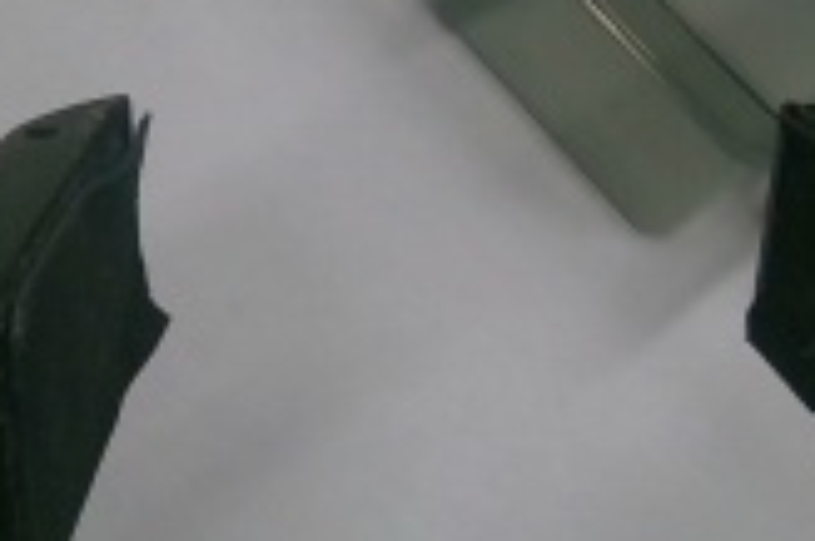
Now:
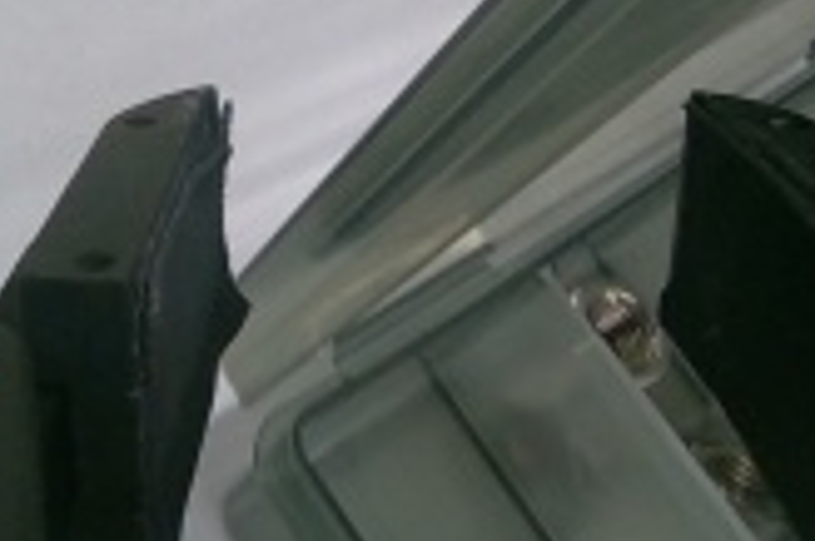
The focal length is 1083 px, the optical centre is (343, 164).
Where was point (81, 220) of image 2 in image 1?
on the gripper
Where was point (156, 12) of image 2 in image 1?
out of view
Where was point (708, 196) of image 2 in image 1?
on the gripper
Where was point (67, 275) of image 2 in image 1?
on the gripper
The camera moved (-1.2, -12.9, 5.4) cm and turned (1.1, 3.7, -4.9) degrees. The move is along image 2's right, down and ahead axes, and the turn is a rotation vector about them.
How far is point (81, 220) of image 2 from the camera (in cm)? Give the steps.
Same point in image 1: it moves with the camera, so can't triangulate
Depth by eye ≈ 8.3 cm
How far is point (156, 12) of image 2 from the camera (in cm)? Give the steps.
Same point in image 1: out of view, so can't triangulate
Depth by eye ≈ 21.0 cm
